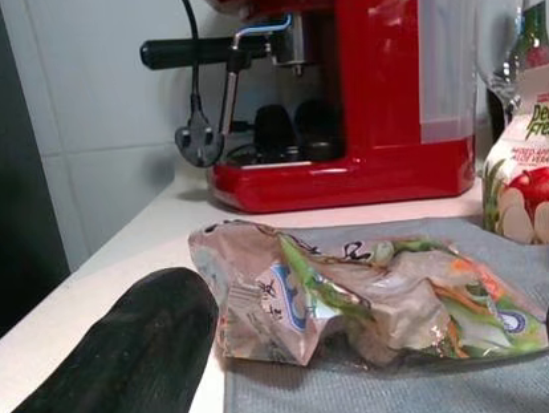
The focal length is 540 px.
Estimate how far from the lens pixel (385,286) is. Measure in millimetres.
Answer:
Approximately 222 millimetres.
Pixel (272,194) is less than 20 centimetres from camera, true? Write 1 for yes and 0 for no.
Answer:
0
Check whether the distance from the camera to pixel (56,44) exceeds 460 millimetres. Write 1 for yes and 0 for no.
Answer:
1
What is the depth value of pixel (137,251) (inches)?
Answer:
Approximately 17.1 inches.
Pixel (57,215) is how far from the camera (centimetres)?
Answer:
Approximately 74.9 centimetres.
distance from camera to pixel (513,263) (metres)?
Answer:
Approximately 0.298 metres.
